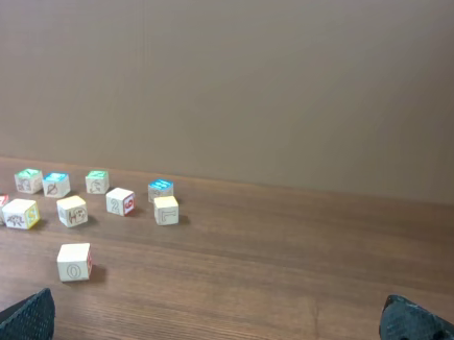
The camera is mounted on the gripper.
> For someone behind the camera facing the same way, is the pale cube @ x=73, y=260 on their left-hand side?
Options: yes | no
yes
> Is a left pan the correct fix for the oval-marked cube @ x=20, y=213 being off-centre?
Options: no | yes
yes
